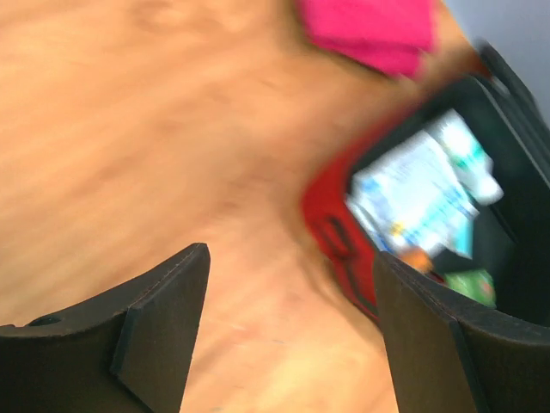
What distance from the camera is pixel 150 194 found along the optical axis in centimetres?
32.1

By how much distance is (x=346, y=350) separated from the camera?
0.354 meters

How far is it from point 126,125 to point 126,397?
28.6 cm

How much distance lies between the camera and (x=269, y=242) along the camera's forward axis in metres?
0.348

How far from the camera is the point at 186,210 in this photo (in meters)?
0.329

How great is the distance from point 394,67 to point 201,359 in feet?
1.145

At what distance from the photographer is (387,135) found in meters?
0.309

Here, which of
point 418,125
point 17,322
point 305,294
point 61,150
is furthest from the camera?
point 418,125

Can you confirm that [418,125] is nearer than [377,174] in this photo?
No

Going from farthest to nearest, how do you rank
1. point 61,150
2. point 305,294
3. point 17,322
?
point 305,294 → point 61,150 → point 17,322

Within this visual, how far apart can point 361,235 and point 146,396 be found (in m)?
0.220

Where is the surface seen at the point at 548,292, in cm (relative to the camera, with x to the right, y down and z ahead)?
(28.6, 9.0, 37.0)

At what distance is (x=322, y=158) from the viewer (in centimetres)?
38.3

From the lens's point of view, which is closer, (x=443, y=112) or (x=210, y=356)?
(x=210, y=356)

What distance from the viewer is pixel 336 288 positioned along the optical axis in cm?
36.2

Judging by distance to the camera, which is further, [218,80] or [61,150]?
[218,80]

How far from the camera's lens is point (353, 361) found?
1.161 feet

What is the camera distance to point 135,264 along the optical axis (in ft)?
1.007

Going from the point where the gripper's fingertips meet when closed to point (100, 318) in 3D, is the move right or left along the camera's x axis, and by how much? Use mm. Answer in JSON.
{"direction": "left", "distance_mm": 42}

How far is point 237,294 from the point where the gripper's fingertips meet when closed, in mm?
194

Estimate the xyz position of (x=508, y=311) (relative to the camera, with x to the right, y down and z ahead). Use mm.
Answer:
(252, 113, 385)

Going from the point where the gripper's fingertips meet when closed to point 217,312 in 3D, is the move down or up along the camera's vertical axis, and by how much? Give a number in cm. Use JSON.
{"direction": "down", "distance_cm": 7.2}

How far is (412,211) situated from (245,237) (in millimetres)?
166

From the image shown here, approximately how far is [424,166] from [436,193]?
0.030 meters

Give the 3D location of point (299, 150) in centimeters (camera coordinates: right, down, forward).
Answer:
(2.5, -5.7, 37.6)

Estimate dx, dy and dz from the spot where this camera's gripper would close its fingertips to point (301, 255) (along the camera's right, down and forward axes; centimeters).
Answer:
(2.0, 2.7, 20.7)

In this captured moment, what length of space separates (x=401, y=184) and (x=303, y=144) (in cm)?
10.5
